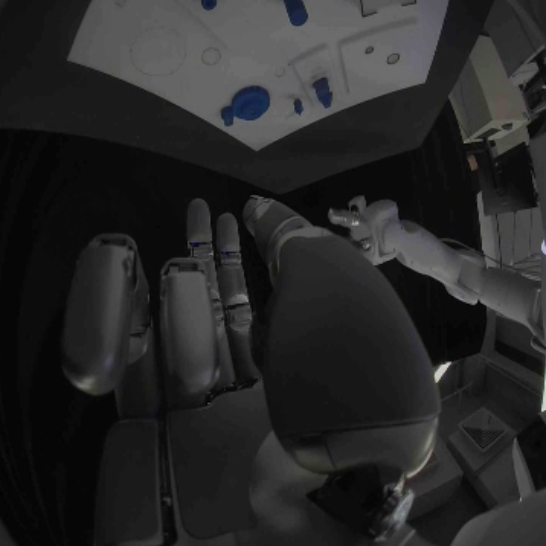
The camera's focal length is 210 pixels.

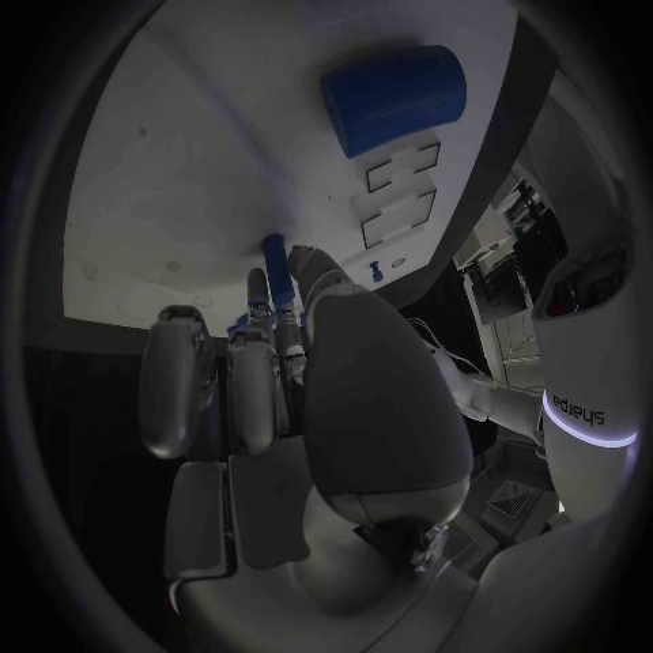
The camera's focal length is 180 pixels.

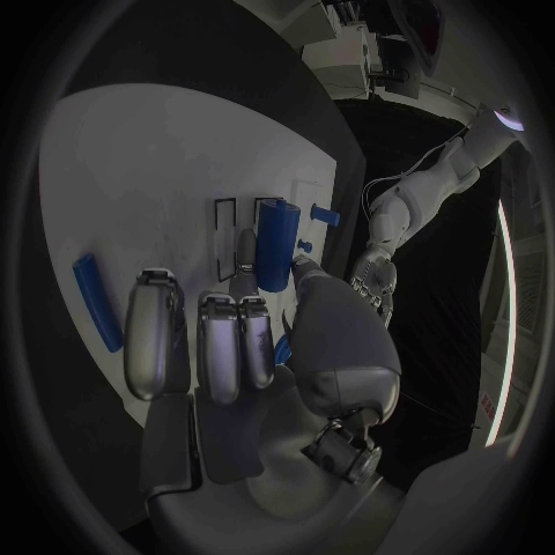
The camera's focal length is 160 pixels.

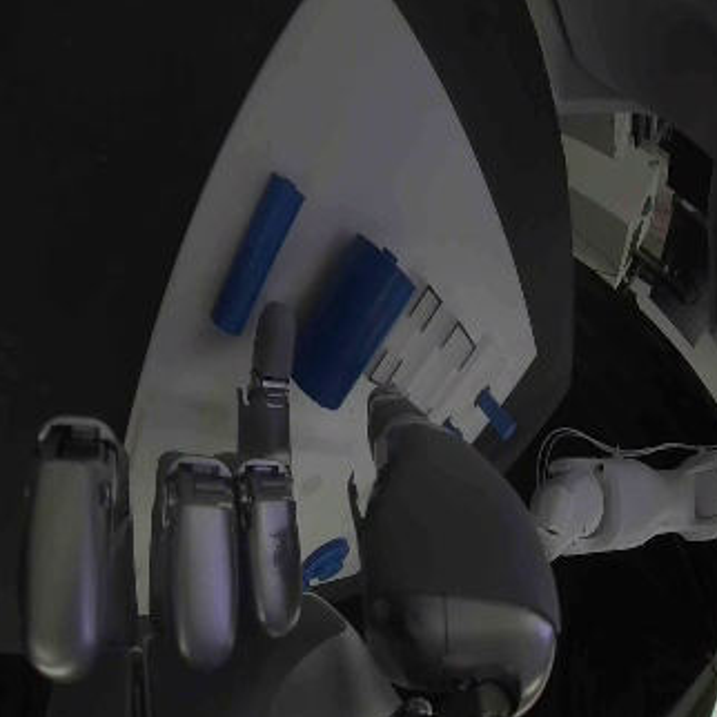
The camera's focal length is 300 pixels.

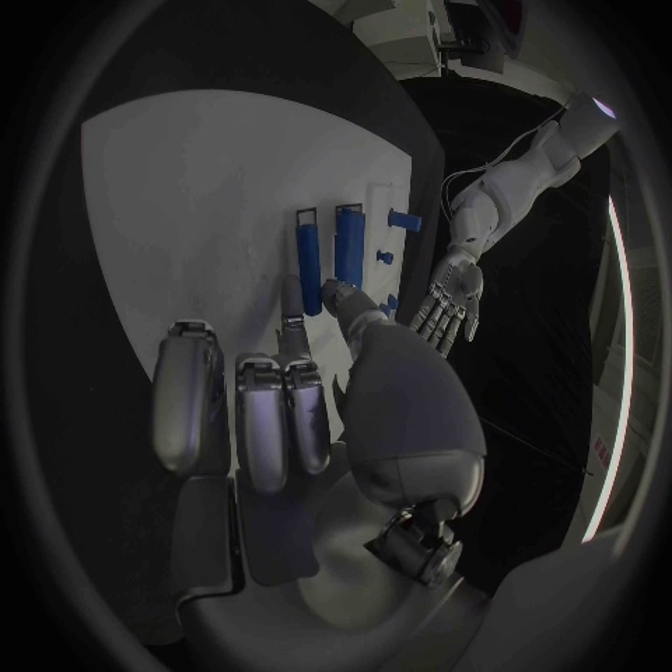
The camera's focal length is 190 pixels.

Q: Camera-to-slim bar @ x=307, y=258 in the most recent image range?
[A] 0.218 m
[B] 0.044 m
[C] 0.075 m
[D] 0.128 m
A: D
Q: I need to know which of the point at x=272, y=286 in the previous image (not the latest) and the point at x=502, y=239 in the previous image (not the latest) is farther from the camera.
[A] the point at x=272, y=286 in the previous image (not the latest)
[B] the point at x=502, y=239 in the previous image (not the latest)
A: B
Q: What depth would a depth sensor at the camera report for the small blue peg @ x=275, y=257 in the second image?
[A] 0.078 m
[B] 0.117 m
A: B
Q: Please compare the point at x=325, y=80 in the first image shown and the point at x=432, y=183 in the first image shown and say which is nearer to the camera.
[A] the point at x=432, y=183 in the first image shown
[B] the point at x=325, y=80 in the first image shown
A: B
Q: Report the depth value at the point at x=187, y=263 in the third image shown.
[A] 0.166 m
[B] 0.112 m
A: B
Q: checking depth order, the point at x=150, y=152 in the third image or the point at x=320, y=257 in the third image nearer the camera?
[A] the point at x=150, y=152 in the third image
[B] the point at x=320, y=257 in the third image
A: A
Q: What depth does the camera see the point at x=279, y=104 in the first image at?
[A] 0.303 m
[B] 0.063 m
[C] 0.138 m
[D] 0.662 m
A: A
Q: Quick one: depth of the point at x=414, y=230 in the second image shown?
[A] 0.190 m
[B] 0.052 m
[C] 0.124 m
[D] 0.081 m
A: A
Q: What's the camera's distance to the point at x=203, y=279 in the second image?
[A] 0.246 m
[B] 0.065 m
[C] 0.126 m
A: C
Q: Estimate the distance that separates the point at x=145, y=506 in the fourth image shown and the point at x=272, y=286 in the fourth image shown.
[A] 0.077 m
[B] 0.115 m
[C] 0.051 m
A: B
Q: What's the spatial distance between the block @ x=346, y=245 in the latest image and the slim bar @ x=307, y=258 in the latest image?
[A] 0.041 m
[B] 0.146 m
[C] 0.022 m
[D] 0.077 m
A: A
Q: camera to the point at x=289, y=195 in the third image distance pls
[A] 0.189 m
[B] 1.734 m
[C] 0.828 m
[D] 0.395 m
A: A
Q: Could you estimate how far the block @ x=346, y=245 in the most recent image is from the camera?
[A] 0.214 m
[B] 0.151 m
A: B
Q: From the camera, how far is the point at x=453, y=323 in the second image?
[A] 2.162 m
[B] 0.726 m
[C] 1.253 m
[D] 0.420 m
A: C
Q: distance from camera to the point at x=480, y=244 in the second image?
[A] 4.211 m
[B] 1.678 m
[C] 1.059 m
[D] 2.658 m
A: C
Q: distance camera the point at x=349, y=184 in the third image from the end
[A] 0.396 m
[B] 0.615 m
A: A
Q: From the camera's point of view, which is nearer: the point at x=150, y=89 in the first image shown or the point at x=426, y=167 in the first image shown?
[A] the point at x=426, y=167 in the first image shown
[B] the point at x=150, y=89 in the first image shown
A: B
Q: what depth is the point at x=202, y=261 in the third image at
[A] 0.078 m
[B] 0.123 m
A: B
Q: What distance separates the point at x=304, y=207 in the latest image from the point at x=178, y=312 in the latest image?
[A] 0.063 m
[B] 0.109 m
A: B
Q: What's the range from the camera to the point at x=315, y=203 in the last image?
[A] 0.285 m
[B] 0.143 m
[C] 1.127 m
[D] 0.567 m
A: B
